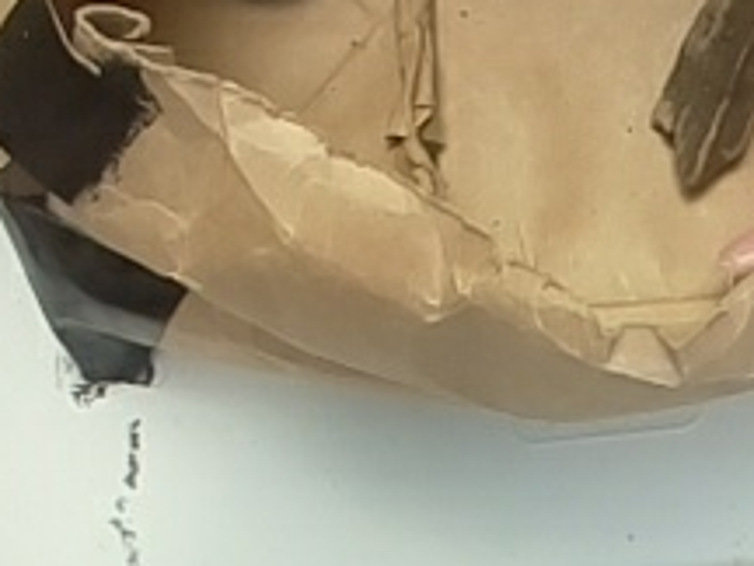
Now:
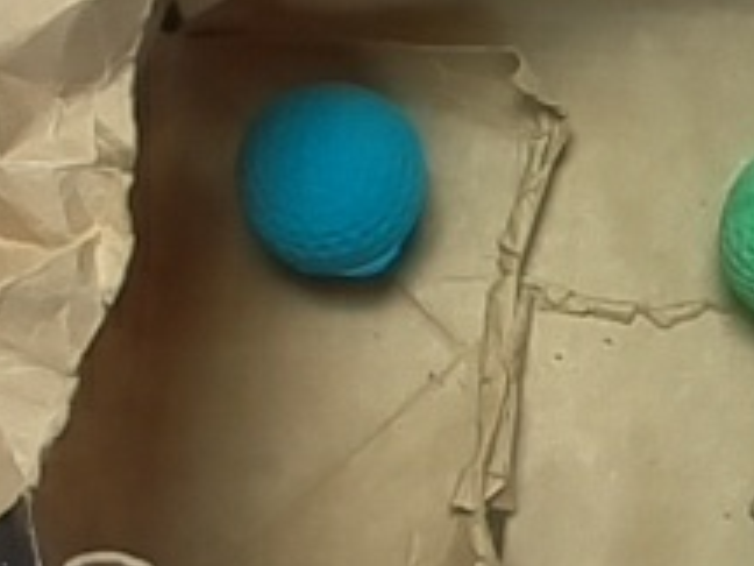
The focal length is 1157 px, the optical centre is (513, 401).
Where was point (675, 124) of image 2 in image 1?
out of view
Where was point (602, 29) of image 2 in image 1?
out of view
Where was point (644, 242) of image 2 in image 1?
out of view
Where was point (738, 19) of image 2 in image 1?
out of view
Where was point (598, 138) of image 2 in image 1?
out of view
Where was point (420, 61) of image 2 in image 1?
out of view
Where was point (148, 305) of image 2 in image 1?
hidden
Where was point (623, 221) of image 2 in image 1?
out of view
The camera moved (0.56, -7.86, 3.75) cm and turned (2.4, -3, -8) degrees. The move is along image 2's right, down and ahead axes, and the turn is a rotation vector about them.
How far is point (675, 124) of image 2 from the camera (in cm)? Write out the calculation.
Same point in image 1: out of view, so can't triangulate
Depth by eye ~ 27.5 cm
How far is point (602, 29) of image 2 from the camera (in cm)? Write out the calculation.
Same point in image 1: out of view, so can't triangulate
Depth by eye ~ 27.6 cm
